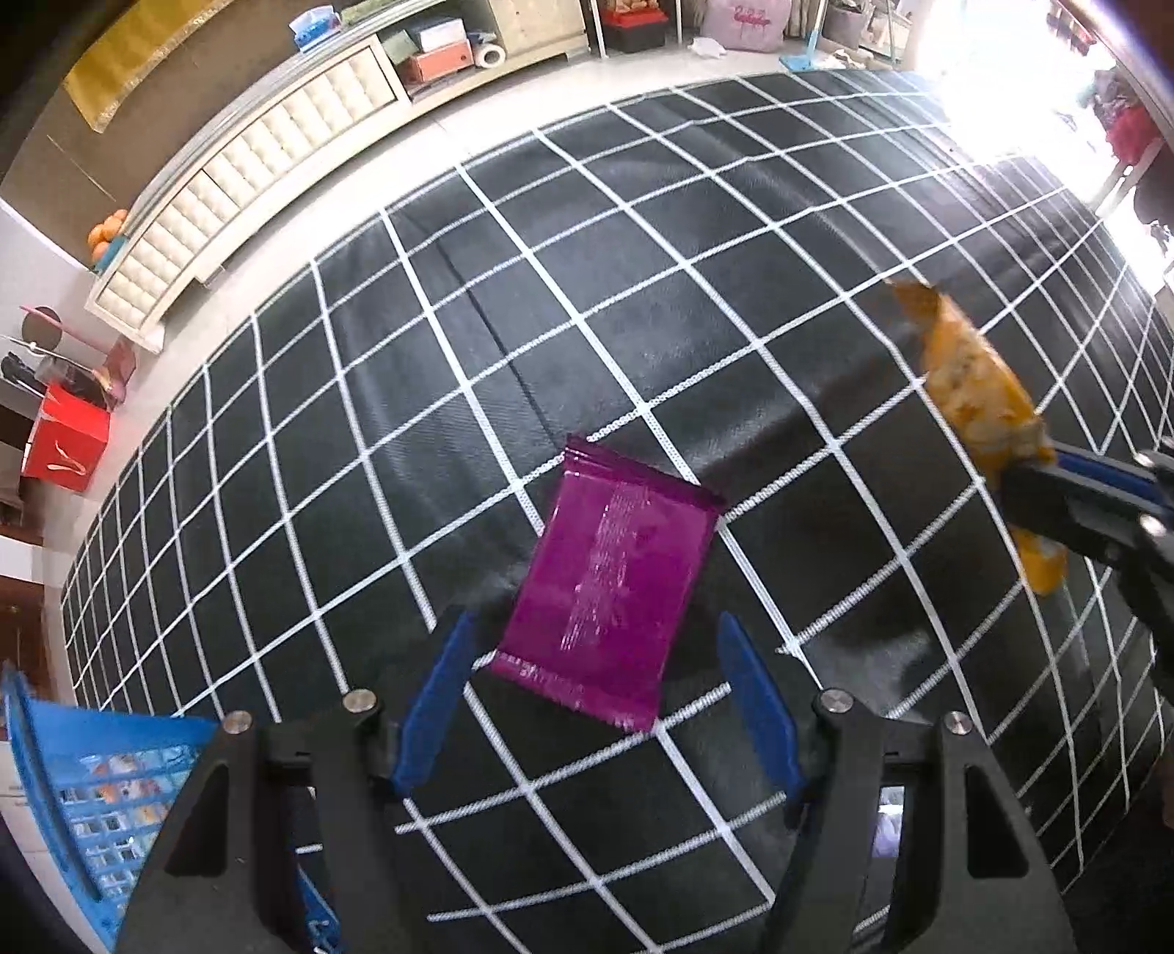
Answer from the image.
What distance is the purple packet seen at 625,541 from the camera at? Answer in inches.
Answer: approx. 5.4 inches
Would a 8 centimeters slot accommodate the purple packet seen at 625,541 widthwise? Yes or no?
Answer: yes
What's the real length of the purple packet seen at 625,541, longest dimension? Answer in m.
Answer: approx. 0.079 meters
